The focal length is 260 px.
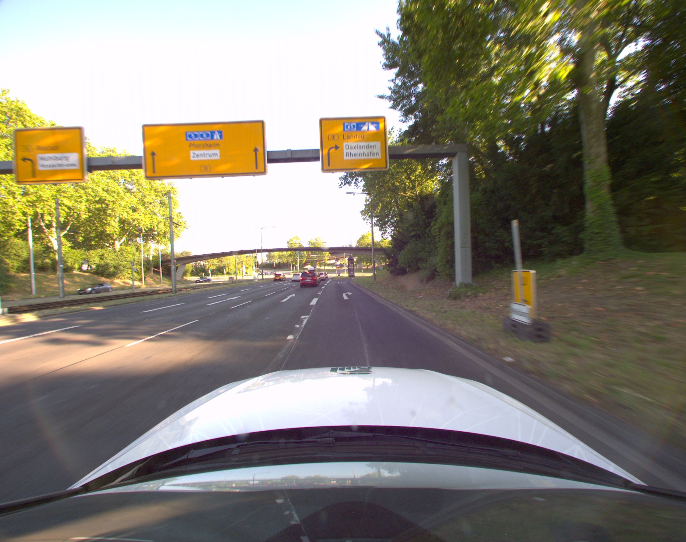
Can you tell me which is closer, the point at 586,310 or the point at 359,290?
the point at 586,310

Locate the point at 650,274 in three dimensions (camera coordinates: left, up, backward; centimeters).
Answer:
(-686, -10, -582)

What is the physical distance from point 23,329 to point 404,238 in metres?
22.0

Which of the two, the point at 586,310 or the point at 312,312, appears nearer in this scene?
the point at 586,310

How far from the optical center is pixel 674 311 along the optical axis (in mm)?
4225

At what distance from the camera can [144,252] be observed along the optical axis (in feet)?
168

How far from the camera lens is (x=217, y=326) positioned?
7.76 m

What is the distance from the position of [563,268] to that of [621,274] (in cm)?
155

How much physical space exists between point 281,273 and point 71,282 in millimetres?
30326

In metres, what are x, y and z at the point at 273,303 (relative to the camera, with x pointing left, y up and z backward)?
(3.77, -1.71, -13.00)

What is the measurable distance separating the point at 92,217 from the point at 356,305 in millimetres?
55497

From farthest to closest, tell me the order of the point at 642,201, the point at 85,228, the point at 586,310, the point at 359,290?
the point at 85,228, the point at 359,290, the point at 642,201, the point at 586,310

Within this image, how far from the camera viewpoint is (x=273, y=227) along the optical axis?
4859cm

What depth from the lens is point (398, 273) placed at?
79.1 feet

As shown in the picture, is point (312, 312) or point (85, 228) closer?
point (312, 312)

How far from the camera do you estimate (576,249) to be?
890cm

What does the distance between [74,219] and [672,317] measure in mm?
58350

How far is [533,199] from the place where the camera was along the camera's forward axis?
33.5ft

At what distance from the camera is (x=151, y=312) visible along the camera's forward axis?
11353mm

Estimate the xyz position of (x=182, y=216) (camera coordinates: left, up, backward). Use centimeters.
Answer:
(3496, 1101, -5424)

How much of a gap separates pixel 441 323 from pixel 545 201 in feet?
24.8

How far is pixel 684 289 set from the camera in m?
4.76

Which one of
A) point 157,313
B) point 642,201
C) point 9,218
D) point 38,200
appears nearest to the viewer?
point 642,201
